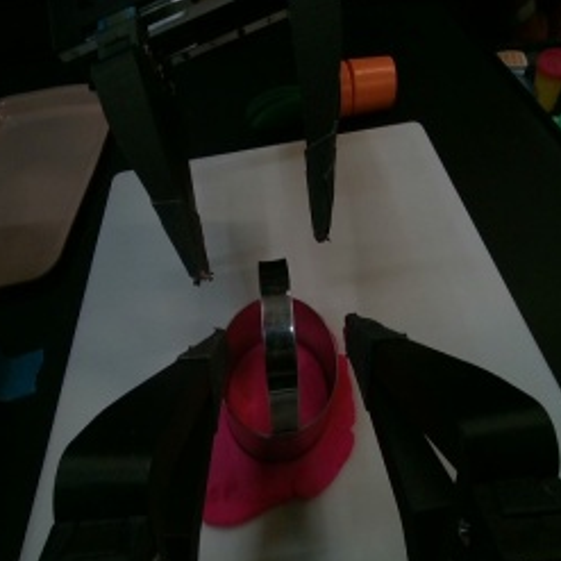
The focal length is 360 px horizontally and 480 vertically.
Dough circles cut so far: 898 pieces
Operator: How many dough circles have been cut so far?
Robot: So far, 898 pieces have been cut.
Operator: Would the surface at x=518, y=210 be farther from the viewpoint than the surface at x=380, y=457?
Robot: Yes
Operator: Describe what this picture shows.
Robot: Black gripper fingers surround a round metal cutter with a handle, which is pressed into flattened pink dough on a white board, with a second pair of dark fingers above it.
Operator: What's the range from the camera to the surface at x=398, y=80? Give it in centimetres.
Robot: About 32.8 cm
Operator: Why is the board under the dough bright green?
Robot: It isn't green; it's white.
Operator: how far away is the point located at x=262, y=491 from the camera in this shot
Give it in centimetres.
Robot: About 15.7 cm
